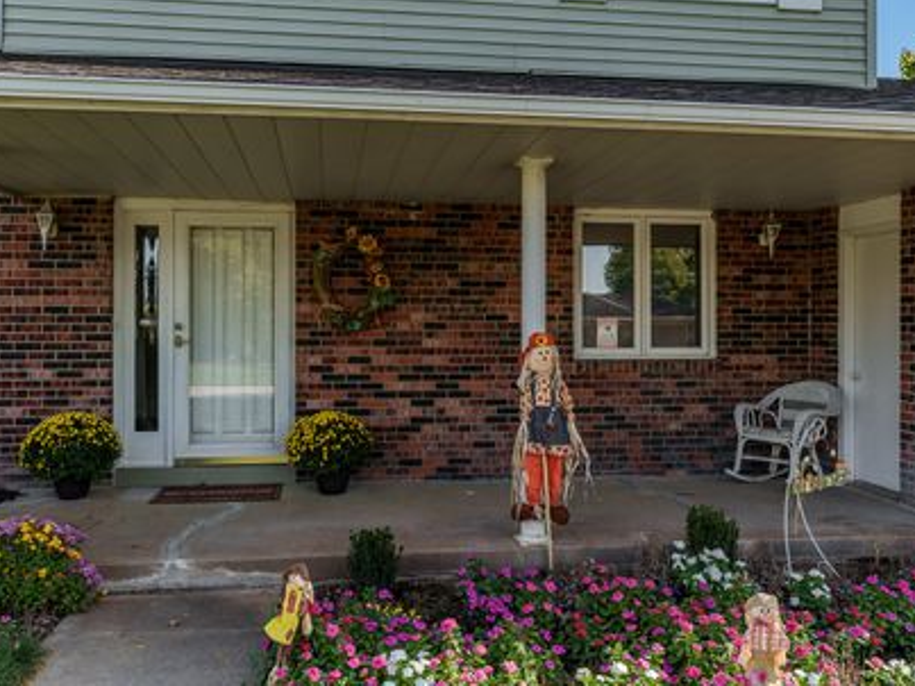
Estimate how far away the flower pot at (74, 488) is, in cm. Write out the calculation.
Endpoints: (53, 485), (91, 485)
Physical size ≈ 27.5 cm
Apparent size = 91 − 53 = 38 px
Focal length ≈ 780 px
Depth = focal length × physical size ÷ apparent size = 780 × 27.5 ÷ 38 = 564.5 cm
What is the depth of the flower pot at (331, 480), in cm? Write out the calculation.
Endpoints: (315, 481), (350, 481)
Physical size ≈ 26.1 cm
Apparent size = 350 − 315 = 35 px
Depth = focal length × physical size ÷ apparent size = 780 × 26.1 ÷ 35 = 581.7 cm
